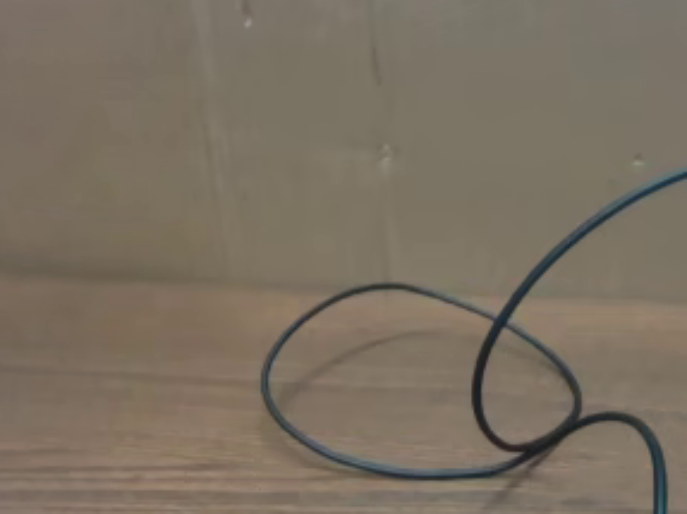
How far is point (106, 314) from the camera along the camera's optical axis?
657 mm

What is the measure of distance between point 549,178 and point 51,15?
419 millimetres

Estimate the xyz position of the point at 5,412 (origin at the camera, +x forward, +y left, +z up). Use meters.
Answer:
(0.514, 0.217, -0.102)

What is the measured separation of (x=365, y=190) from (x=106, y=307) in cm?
23.9

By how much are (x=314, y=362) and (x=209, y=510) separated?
0.537 feet

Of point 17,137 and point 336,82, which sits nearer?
point 336,82

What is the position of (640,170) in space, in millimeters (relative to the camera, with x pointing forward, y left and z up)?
(554, -216, 62)

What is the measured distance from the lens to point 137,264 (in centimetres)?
72.6

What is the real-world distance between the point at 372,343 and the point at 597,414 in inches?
7.06

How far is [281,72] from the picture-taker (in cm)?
61.5

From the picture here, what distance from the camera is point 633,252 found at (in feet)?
1.89

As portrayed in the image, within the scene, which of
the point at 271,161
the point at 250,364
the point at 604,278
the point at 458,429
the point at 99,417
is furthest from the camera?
the point at 271,161

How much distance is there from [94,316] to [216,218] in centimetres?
12.9

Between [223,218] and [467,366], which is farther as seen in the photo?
[223,218]

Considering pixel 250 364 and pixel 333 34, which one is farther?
pixel 333 34

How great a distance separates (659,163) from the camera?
21.62 inches

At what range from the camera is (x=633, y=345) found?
0.52 metres

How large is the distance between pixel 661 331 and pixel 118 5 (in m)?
0.48

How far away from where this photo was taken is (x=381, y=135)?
607 millimetres

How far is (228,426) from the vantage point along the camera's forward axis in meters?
0.47

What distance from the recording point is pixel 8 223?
0.76m

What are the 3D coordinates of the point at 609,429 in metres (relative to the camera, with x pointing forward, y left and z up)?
(0.430, -0.153, -0.099)

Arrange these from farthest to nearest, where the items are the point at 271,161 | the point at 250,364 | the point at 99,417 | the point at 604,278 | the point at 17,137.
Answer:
the point at 17,137 → the point at 271,161 → the point at 604,278 → the point at 250,364 → the point at 99,417
